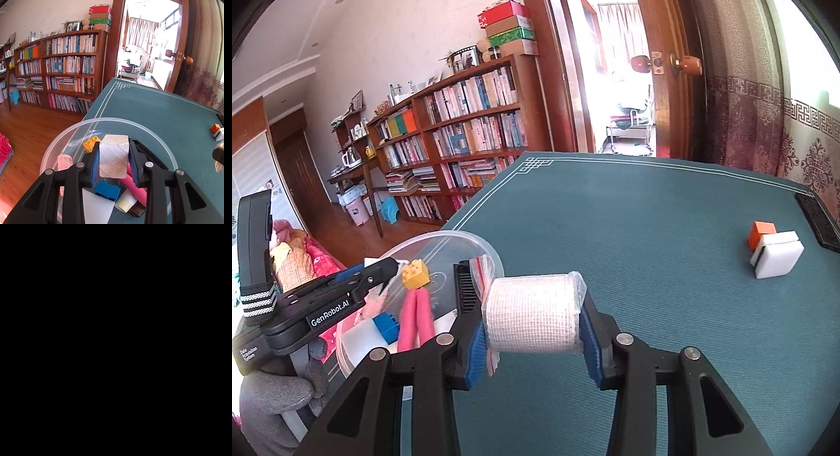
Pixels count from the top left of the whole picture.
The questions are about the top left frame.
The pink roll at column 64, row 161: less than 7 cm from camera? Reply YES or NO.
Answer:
NO.
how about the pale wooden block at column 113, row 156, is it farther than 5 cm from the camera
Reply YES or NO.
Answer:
YES.
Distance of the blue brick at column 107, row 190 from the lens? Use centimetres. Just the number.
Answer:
10.9
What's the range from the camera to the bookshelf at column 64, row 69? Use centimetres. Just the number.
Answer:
112.4
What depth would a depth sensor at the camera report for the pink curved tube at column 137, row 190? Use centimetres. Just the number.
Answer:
10.7
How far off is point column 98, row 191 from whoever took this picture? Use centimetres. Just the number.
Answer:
10.7
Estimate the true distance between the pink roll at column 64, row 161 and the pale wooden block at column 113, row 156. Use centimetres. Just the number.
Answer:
9.6
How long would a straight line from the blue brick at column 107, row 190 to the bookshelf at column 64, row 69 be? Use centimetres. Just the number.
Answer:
132.3
